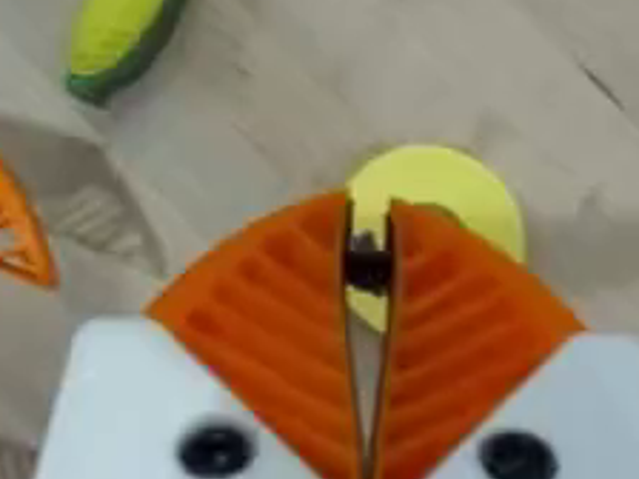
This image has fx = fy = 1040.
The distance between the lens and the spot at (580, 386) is 14 centimetres.
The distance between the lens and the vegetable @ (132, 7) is 45 centimetres.
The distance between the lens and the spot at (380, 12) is 48 centimetres.
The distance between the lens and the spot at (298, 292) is 16 centimetres.
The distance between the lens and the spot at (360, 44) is 48 centimetres.
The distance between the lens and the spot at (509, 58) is 48 centimetres.
